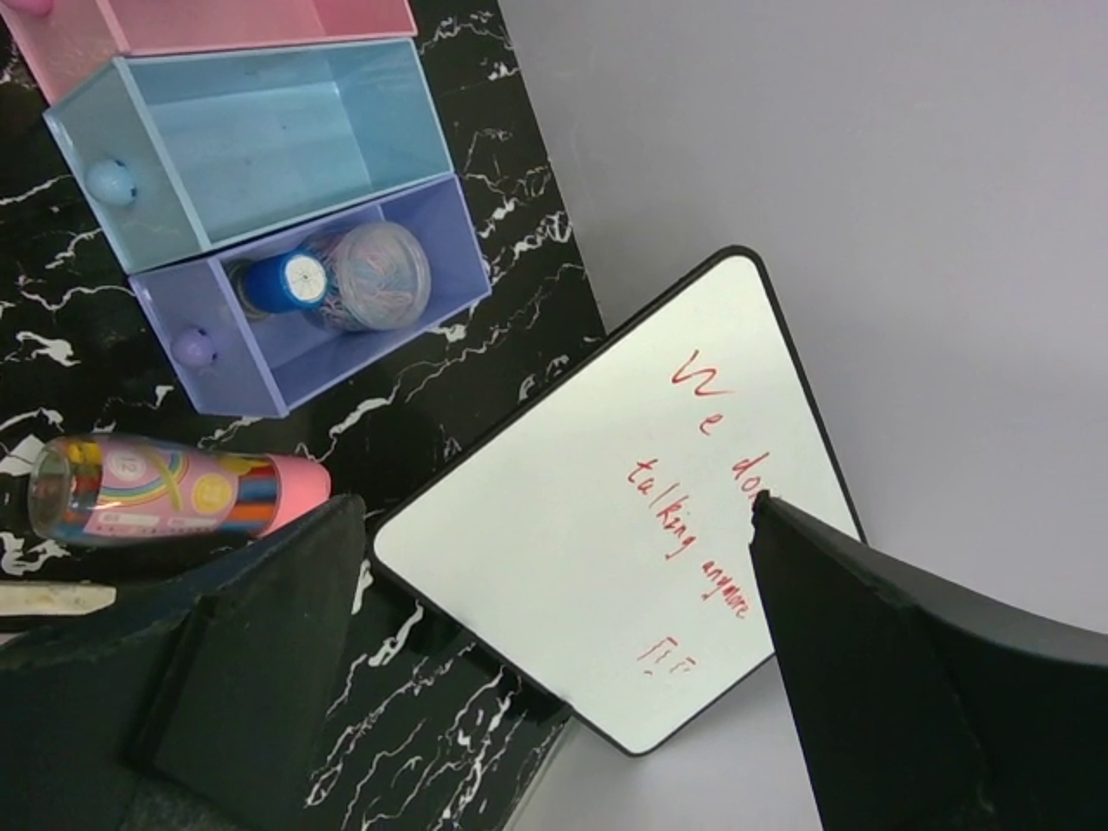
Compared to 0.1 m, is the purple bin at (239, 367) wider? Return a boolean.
False
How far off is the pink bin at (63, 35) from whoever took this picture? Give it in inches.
Roughly 10.5 in
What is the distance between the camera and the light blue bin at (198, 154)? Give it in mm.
Roughly 344 mm
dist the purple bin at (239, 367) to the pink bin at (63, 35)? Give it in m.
Roughly 0.144 m
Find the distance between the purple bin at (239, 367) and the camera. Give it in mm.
Roughly 303 mm
